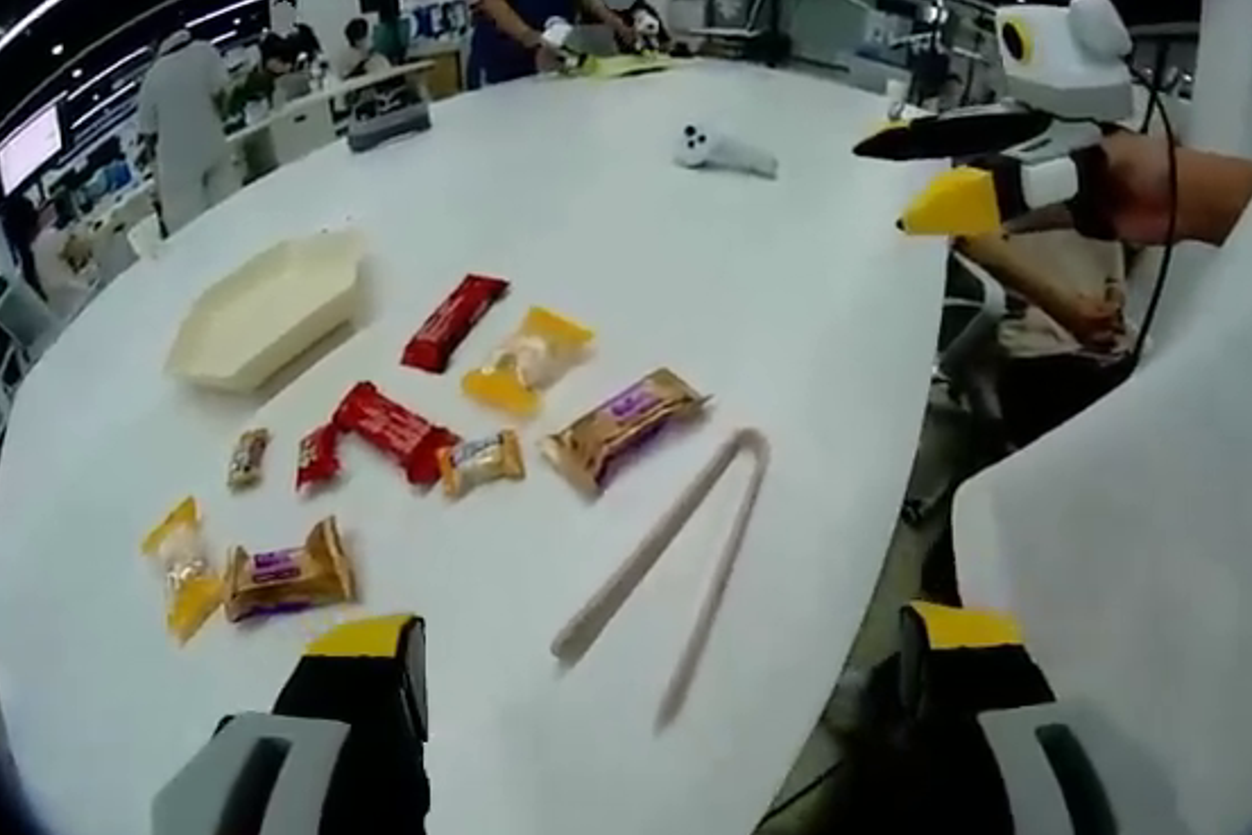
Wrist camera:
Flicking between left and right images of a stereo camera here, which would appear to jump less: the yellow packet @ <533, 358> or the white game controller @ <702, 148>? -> the white game controller
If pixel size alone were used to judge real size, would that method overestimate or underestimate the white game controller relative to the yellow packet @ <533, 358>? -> underestimate
